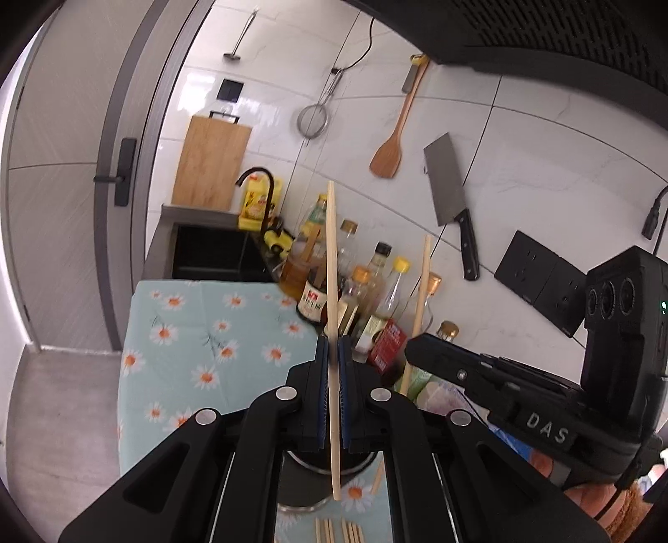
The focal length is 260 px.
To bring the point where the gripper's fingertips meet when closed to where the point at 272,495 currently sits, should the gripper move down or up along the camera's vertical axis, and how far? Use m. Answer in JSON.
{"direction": "down", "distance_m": 0.017}

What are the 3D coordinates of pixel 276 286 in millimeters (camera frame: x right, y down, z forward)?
(-169, 21, 725)

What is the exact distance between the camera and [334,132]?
2.611 ft

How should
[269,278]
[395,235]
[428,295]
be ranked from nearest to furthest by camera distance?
[428,295] < [395,235] < [269,278]

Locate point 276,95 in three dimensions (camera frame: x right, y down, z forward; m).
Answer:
(-0.236, -0.734, 0.821)

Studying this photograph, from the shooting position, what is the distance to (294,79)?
80.9 centimetres

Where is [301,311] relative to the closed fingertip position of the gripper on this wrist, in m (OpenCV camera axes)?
(-0.085, 0.045, 0.499)

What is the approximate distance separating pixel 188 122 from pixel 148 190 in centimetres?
31.5

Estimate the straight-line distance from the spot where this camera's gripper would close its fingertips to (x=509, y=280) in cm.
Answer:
35.3

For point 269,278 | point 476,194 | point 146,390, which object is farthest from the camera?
point 269,278

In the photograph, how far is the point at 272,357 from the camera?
48.2cm

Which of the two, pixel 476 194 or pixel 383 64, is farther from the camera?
pixel 383 64

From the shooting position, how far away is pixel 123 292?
0.932m

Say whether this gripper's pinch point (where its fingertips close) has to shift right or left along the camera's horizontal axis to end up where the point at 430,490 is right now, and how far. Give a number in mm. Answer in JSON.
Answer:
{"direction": "right", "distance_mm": 22}

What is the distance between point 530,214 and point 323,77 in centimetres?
98.2

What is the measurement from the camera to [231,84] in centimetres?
70.9

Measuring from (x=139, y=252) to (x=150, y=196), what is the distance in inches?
10.23

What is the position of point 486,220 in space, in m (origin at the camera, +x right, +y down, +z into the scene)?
(0.262, -0.103, 0.387)

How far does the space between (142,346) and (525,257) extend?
0.671 m

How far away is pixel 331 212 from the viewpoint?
13.5 centimetres

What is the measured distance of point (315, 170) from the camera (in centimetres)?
88.6

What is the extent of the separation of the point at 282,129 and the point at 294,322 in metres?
0.795

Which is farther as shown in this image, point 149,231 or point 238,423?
point 149,231

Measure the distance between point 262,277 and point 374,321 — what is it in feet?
1.529

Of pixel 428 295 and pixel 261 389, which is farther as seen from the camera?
pixel 428 295

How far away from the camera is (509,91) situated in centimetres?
30.9

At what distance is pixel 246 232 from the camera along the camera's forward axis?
101.2cm
